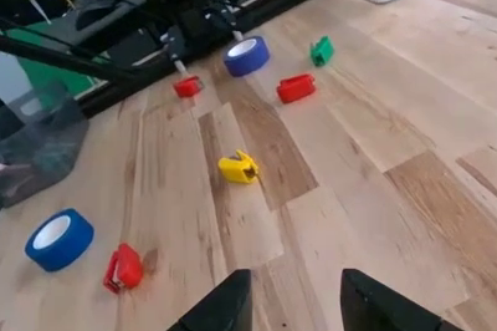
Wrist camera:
Prompt: Depth of the blue tape roll at column 61, row 239 from the viewer, in mm?
Response: ~379 mm

Prompt: I need the width of the blue tape roll at column 61, row 239. Give it in mm.
Response: ~59 mm

Prompt: Quick one: depth of the yellow stapler, in mm?
Response: ~352 mm

